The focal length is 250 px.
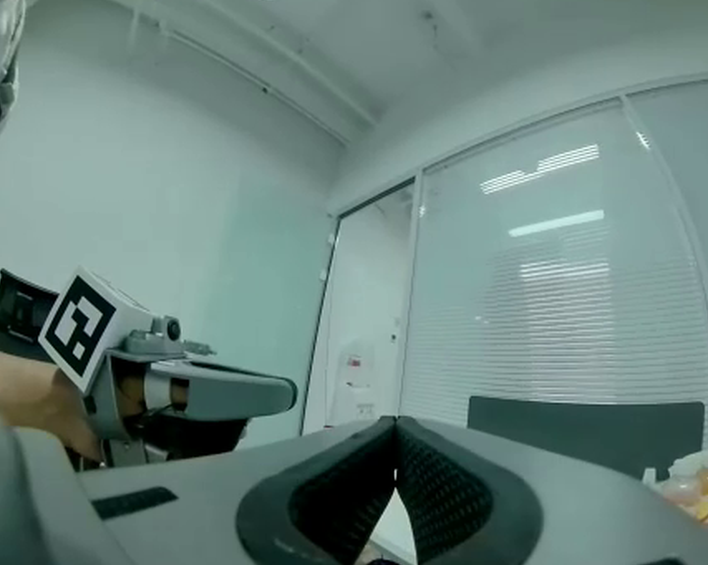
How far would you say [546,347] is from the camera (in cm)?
72.6

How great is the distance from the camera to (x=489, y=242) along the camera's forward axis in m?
1.061

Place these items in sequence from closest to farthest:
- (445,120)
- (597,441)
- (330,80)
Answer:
(597,441), (445,120), (330,80)

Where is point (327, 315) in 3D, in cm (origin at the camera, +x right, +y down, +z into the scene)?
(-22.6, 27.8, 210.6)

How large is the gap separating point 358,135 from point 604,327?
9.174ft

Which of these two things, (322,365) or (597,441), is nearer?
(597,441)

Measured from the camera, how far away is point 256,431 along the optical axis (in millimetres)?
1556

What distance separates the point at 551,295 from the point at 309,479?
1.042 metres

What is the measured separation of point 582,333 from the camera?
2.094 feet

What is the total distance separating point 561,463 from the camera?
0.162 feet

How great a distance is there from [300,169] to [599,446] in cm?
268.6

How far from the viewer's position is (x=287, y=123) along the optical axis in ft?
7.505

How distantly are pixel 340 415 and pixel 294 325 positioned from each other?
98.7cm

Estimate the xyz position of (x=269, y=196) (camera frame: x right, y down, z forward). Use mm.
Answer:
(-711, -712, 2026)

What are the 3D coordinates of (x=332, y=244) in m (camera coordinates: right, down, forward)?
(-0.195, -0.340, 2.242)

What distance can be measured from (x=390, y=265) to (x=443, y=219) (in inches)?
34.01

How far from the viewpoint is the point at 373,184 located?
1948 mm

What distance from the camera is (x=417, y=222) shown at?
145.9 centimetres

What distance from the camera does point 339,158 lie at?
255.3cm

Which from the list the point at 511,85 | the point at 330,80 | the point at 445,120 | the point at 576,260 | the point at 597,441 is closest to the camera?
the point at 597,441

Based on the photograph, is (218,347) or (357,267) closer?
(218,347)

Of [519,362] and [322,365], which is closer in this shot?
[519,362]

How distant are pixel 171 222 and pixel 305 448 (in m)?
2.020
